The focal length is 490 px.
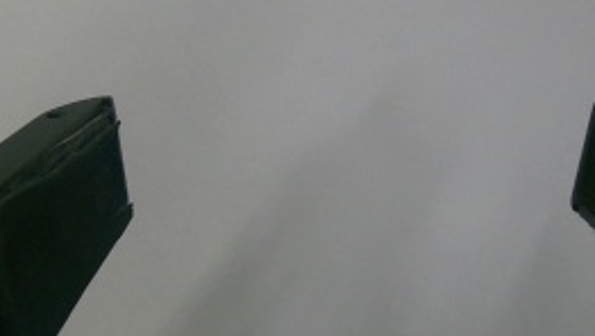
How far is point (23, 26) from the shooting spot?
7.25 inches

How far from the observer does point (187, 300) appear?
152 mm

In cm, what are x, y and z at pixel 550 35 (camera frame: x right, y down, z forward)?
(9.8, -5.2, 18.4)

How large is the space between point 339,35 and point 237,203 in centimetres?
7.4

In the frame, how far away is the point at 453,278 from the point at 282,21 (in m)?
0.110

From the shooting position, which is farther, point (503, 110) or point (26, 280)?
point (503, 110)

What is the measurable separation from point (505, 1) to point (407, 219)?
10.0 centimetres

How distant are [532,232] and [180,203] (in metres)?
0.114

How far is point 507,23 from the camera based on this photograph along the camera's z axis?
185 mm

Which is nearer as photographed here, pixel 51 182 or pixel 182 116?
pixel 51 182

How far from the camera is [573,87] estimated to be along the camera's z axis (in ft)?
0.577

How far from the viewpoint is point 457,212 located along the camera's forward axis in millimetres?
161

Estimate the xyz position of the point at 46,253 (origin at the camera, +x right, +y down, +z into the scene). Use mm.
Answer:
(-35, 12, 72)

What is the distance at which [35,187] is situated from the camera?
69 millimetres

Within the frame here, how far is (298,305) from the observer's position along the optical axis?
0.151m

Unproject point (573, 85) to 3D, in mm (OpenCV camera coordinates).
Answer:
(103, -31, 176)

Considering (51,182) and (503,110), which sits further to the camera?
(503,110)

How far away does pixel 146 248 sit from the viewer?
0.157 metres

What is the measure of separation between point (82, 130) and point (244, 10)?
0.120 m

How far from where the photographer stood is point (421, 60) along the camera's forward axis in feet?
0.589

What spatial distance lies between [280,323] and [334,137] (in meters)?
0.062
